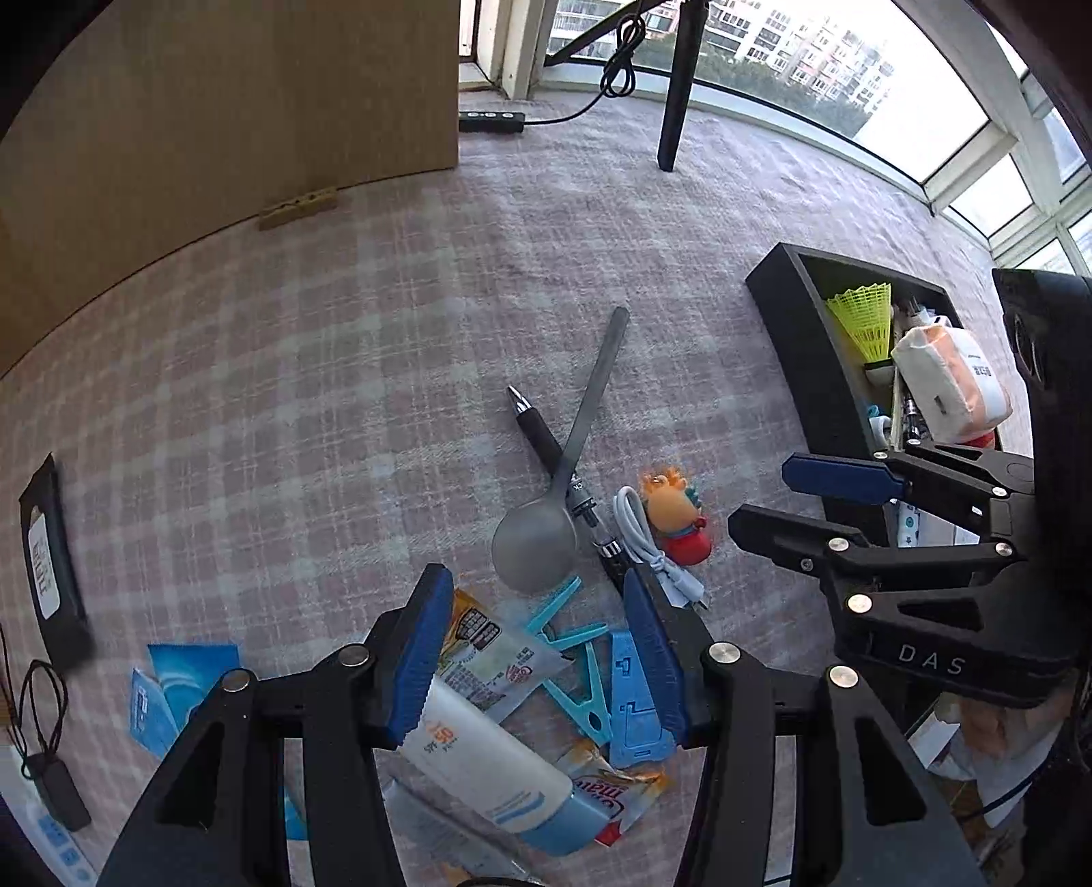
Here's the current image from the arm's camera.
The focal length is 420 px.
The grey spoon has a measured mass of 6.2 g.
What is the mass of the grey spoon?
6.2 g

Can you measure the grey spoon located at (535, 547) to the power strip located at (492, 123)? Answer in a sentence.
The estimated distance from the power strip located at (492, 123) to the grey spoon located at (535, 547) is 323 millimeters.

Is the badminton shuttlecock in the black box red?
No, the shuttlecock is yellow.

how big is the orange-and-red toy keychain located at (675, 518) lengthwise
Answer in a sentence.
Physically, the orange-and-red toy keychain located at (675, 518) is about 49 millimeters in length.

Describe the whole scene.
A checked cloth covers a surface beside large windows that look out on apartment buildings. Small household items, including a spoon, a white cable, clips and a tube, lie scattered in the middle, with a black box of objects on the right. Black gripper jaws with blue pads reach in from the bottom and the right.

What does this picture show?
Black robotic grippers are positioned around assorted small items on a checked cloth near a window.

